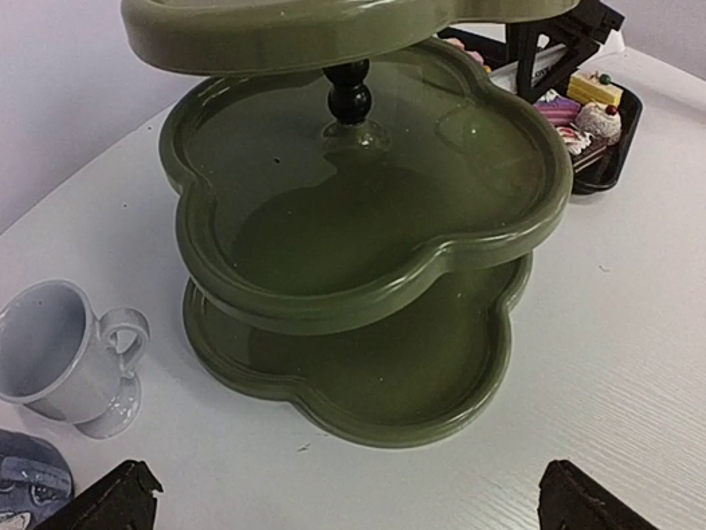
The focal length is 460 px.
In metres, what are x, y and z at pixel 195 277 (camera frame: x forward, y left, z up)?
(0.198, 0.071, -0.006)

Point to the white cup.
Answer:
[61,361]

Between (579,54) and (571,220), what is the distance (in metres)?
0.15

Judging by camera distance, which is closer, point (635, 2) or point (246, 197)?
point (246, 197)

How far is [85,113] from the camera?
0.47 m

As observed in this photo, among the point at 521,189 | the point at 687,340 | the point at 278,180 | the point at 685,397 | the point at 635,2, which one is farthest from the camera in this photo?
the point at 635,2

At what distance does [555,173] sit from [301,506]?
0.24m

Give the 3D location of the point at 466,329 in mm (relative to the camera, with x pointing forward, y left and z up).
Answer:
(322, -82, -47)

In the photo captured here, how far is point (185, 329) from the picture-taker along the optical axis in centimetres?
33.2

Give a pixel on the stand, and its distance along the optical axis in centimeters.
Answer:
(403, 393), 29.4 centimeters

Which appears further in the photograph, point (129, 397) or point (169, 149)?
point (129, 397)

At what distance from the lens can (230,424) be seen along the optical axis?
11.48 inches

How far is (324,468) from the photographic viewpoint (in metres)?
0.27

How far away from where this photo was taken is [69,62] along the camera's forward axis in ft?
1.38

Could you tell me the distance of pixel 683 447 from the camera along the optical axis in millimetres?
250

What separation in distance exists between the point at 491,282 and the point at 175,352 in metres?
0.25

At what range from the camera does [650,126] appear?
1.560 feet

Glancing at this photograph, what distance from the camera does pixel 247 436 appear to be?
0.29m

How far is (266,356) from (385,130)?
0.17 meters
